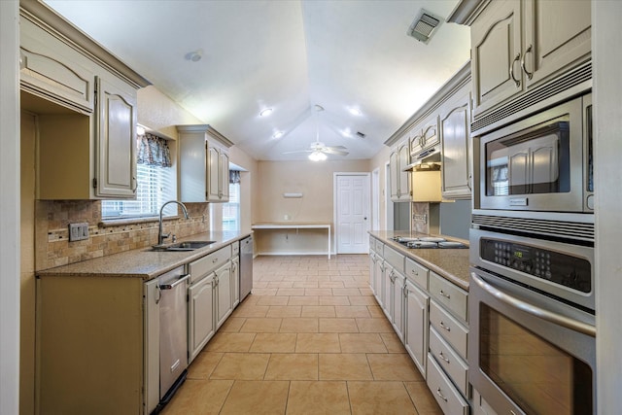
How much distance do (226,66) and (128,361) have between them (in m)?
2.62

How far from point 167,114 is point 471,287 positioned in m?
3.13

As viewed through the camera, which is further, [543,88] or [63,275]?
[63,275]

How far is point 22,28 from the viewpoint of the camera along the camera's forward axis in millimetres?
1254

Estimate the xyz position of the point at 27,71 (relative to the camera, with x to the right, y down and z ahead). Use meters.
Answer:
(-1.26, -0.60, 1.27)

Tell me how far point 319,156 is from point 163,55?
2.71m

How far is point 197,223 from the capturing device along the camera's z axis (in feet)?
12.2

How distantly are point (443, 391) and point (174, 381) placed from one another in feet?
5.41

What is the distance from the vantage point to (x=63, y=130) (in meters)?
1.62

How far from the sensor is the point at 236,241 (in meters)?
3.23

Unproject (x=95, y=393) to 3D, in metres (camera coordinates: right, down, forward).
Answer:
(-1.16, 1.00, 1.55)

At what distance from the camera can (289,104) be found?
4488mm

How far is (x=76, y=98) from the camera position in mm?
1531

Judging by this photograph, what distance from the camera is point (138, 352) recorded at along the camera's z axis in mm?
1543

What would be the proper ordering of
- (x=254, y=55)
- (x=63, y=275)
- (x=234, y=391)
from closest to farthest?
(x=63, y=275) → (x=234, y=391) → (x=254, y=55)

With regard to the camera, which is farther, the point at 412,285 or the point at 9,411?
the point at 412,285

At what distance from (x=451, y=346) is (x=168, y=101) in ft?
10.8

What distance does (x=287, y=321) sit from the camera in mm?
3045

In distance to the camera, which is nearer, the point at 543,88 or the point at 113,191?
the point at 543,88

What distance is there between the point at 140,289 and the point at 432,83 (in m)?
2.96

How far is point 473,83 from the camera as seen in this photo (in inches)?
49.0

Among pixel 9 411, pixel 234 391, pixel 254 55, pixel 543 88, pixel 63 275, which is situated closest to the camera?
pixel 9 411

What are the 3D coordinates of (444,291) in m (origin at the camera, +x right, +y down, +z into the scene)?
(0.73, 0.46, 1.57)
